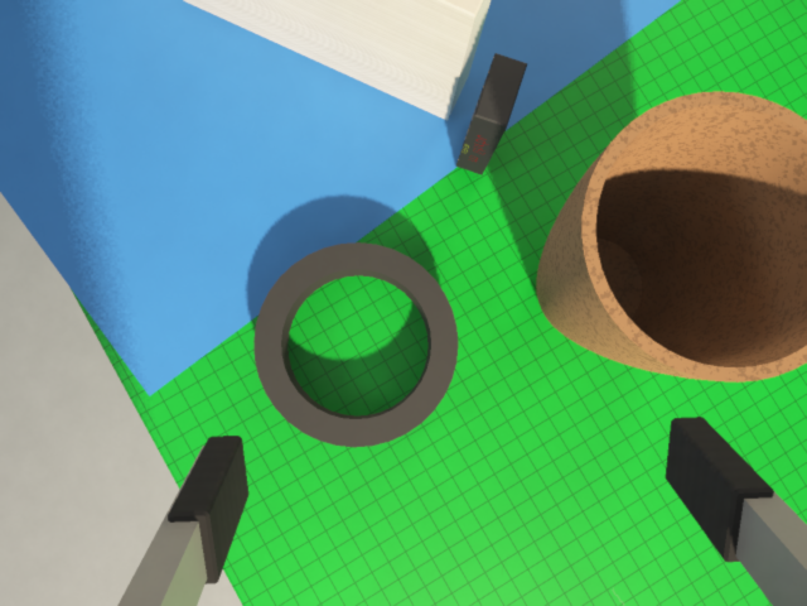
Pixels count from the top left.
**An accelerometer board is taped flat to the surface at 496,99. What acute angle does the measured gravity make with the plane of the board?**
Approx. 90°

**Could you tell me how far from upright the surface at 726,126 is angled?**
Approx. 2°

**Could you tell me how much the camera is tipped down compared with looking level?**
Approx. 84°

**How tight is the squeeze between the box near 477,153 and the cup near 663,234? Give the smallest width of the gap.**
Approx. 4 cm

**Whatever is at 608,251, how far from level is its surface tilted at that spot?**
Approx. 0°

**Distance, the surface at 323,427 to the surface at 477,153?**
Approx. 16 cm

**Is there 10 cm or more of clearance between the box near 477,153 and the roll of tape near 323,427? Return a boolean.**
False

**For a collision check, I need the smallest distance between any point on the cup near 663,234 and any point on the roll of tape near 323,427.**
Approx. 4 cm

